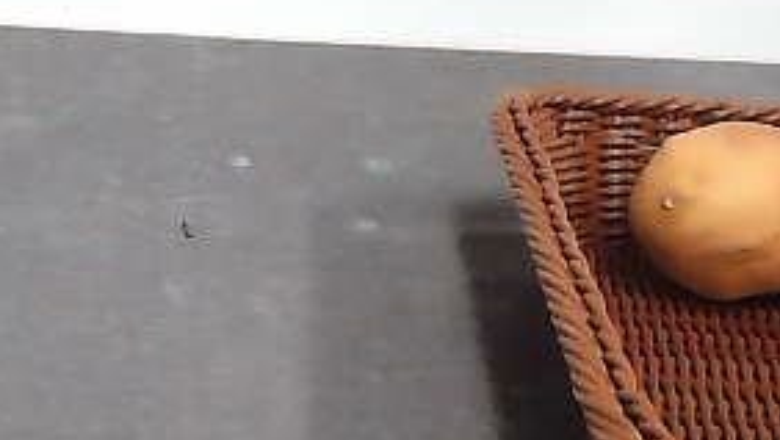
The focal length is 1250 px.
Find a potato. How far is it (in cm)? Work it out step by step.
Location: (742, 203)
Edges: (695, 291), (777, 128)
Size in the image = √((777 − 695)² + (291 − 128)²) = 182 px
True size ≈ 6.3 cm
Depth = focal length × true size / size in the image = 1250 × 6.3 / 182 = 43.3 cm
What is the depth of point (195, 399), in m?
0.403
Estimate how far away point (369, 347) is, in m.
0.441
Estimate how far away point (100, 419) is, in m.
0.389
